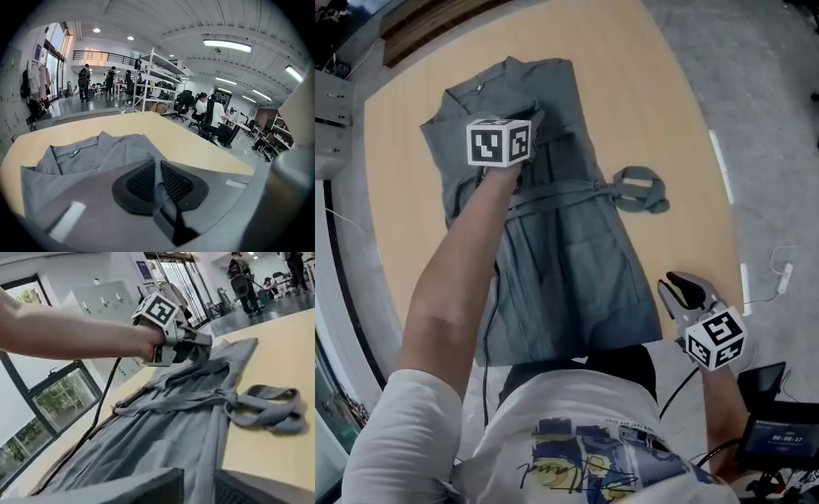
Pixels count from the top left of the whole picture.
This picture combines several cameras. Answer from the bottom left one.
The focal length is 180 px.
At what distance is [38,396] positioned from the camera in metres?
2.28

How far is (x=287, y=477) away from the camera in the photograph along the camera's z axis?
13.3 centimetres

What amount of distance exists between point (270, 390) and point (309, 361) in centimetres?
13.1

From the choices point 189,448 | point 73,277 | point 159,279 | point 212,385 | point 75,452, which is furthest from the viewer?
point 159,279

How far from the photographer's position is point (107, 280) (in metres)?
2.99

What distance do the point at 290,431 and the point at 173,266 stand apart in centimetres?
619.5

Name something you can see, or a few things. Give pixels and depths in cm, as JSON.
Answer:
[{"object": "hem", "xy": [163, 399], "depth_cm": 42.5}]

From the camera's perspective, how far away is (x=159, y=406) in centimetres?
41.3

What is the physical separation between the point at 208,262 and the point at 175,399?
7.41 meters

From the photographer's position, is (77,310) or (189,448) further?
(77,310)

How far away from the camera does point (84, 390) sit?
2.81m

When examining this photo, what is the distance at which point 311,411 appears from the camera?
0.18m

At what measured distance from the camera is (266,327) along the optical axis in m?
0.63

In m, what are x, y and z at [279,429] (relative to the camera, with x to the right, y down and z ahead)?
(0.151, 0.066, 0.182)

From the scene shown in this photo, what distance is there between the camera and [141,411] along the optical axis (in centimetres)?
46.1

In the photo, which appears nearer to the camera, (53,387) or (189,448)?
(189,448)

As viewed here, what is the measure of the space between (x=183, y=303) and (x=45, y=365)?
2848mm

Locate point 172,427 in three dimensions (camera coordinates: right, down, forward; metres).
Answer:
(0.027, 0.094, 0.330)
